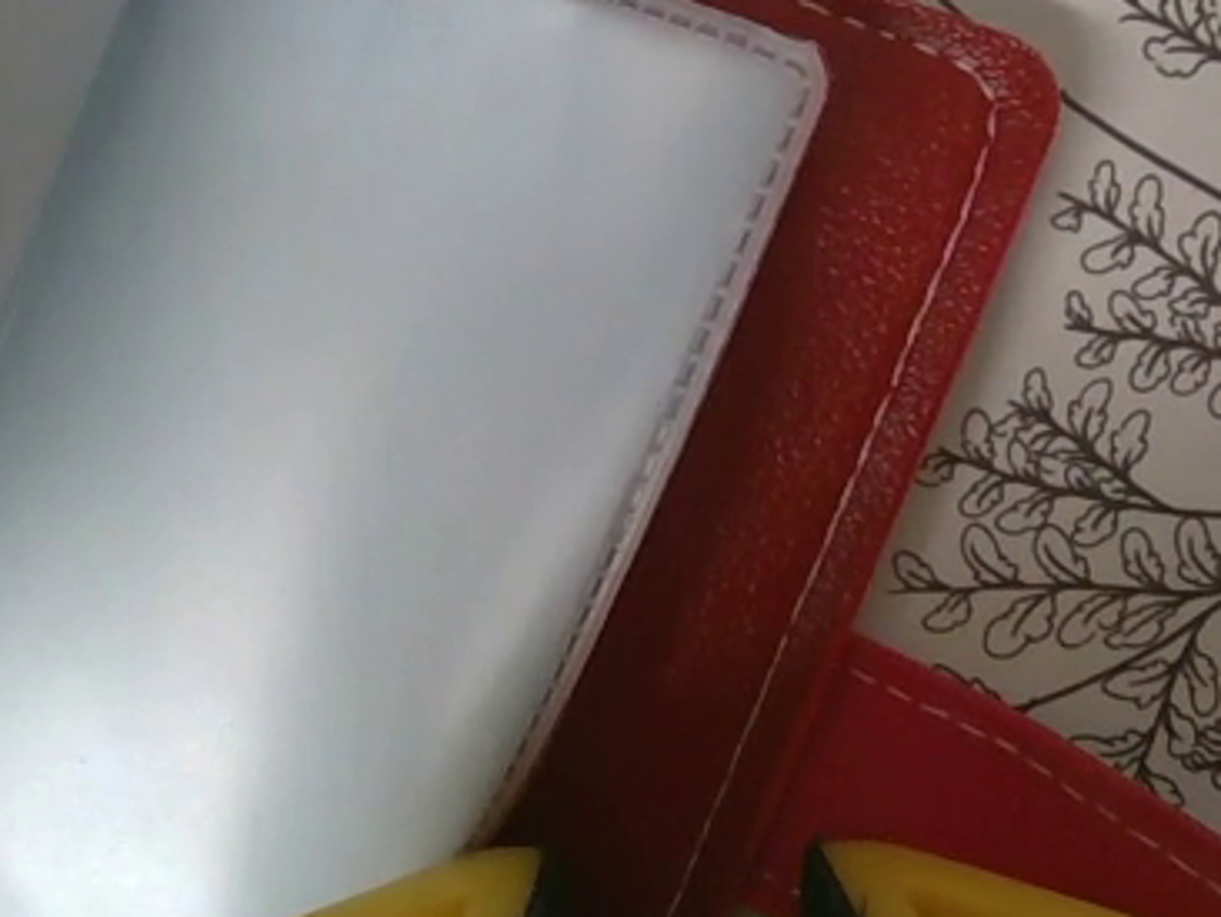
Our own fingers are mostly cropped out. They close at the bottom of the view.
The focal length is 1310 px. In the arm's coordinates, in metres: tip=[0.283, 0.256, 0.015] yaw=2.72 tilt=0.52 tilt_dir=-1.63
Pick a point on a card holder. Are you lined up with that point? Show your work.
Card holder: pixel (879, 345)
Where the gripper would land: (687, 902)
Offset right in the picture ≈ 0.014 m
Offset up in the picture ≈ 0.039 m
Picture right, in the arm's axes = (cos(yaw), sin(yaw)) = (cos(2.72), sin(2.72)) = (-0.912, 0.409)
Picture up, in the arm's axes = (-sin(yaw), cos(yaw)) = (-0.409, -0.912)
Move = offset right × picture right + offset up × picture up = 0.014 × (-0.912, 0.409) + 0.039 × (-0.409, -0.912) = (-0.029, -0.030) m
Goal = tip + move = (0.283, 0.256) + (-0.029, -0.030) = (0.254, 0.226) m
Length of the move = √((-0.029)² + (-0.030)²) = 0.042 m
Lined up (within 0.02 m)? 0.042 ≥ 0.02, so no
